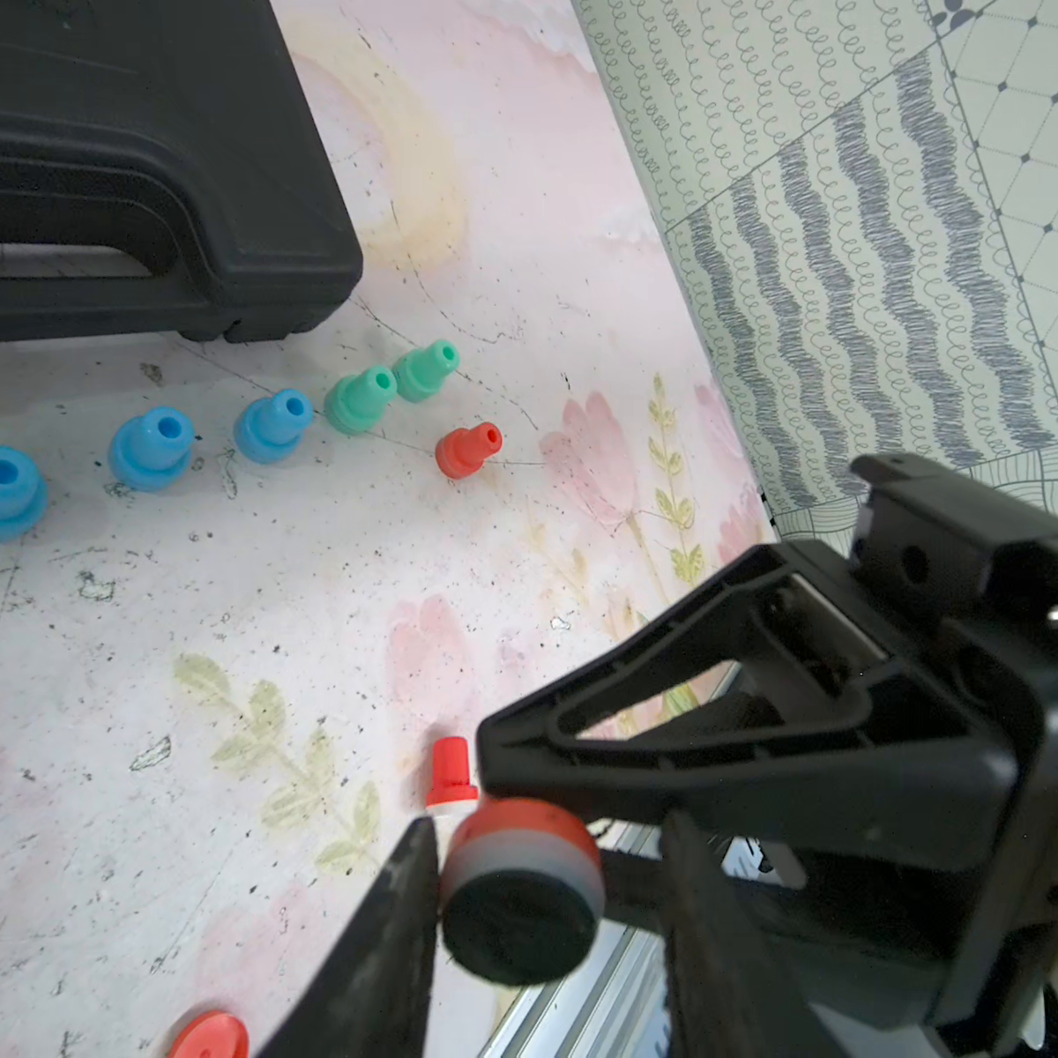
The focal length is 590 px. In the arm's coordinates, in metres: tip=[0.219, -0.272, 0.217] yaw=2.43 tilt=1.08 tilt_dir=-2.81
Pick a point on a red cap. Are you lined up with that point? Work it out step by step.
Red cap: at (449, 787)
Where the gripper would land, going straight down: (552, 850)
Error right in the picture ≈ 0.107 m, ignoring height (the point only appears left of the landing spot because of the viewpoint)
Error up in the picture ≈ 0.006 m
Picture right, in the arm's axes = (cos(yaw), sin(yaw)) = (cos(2.43), sin(2.43)) = (-0.757, 0.653)
Picture up, in the arm's axes = (-sin(yaw), cos(yaw)) = (-0.653, -0.757)
Move = error right × picture right + error up × picture up = 0.107 × (-0.757, 0.653) + 0.006 × (-0.653, -0.757) = (-0.085, 0.065) m
Target = tip + move = (0.219, -0.272) + (-0.085, 0.065) = (0.134, -0.207) m
Distance to move = √((-0.085)² + 0.065²) = 0.107 m
Lined up (within 0.02 m)? 0.107 ≥ 0.02, so no
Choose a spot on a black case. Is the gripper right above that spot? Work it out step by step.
Black case: at (84, 122)
Where the gripper would land, going straight down: (552, 850)
Error right in the picture ≈ -0.093 m
Error up in the picture ≈ 0.200 m
Picture right, in the arm's axes = (cos(yaw), sin(yaw)) = (cos(2.43), sin(2.43)) = (-0.757, 0.653)
Picture up, in the arm's axes = (-sin(yaw), cos(yaw)) = (-0.653, -0.757)
Move = error right × picture right + error up × picture up = -0.093 × (-0.757, 0.653) + 0.200 × (-0.653, -0.757) = (-0.060, -0.212) m
Target = tip + move = (0.219, -0.272) + (-0.060, -0.212) = (0.159, -0.484) m
Distance to move = √((-0.060)² + (-0.212)²) = 0.220 m
Lined up (within 0.02 m)? 0.220 ≥ 0.02, so no
